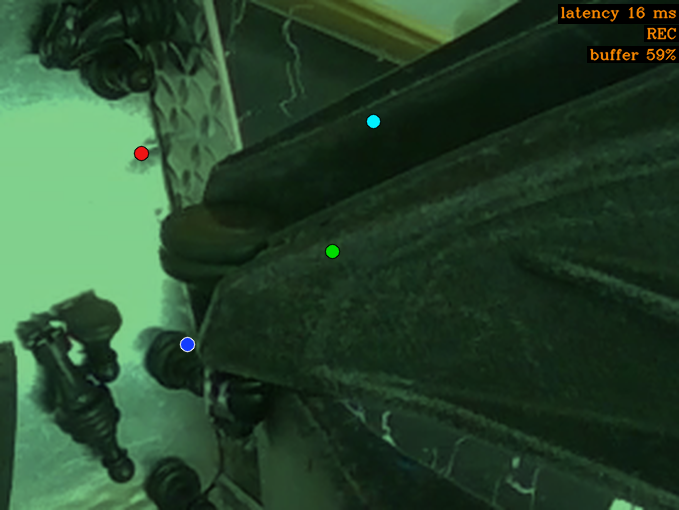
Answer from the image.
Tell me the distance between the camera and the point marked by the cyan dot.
13.2 centimetres
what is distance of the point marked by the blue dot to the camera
30.7 centimetres
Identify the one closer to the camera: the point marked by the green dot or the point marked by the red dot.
the point marked by the green dot
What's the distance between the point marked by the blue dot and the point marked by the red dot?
5.8 centimetres
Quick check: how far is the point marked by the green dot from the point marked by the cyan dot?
2.2 centimetres
